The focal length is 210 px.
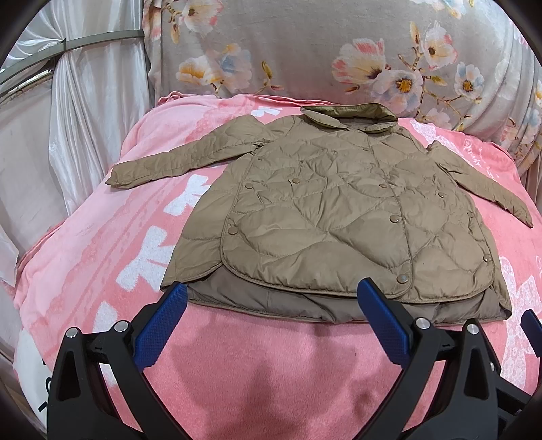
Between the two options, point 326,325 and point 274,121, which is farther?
point 274,121

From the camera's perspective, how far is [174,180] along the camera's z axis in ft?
1.35

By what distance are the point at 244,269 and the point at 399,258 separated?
174mm

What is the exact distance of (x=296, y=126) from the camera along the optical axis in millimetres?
514

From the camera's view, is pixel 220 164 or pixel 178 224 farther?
pixel 220 164

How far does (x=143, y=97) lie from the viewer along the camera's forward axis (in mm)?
557

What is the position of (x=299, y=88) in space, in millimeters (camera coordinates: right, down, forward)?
(101, -458, 616)

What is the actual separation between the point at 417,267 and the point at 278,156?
31.3 cm

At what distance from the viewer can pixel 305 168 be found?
0.36 metres

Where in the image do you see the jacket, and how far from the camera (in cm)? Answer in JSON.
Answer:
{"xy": [342, 217], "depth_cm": 26.0}

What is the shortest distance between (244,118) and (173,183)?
0.26 m

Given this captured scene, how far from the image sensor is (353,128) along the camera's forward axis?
0.50 meters

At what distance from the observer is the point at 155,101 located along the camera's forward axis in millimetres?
620

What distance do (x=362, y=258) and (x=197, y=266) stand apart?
0.19 metres

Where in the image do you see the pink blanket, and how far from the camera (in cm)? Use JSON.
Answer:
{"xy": [102, 244], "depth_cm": 28.6}

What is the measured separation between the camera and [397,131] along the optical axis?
0.47 meters

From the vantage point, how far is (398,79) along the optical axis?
479 mm

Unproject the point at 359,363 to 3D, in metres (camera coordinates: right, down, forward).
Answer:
(0.088, 0.141, 0.156)

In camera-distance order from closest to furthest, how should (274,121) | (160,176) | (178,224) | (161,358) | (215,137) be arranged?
1. (161,358)
2. (178,224)
3. (160,176)
4. (215,137)
5. (274,121)

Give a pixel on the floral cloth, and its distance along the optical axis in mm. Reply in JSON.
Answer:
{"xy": [305, 51], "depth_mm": 485}
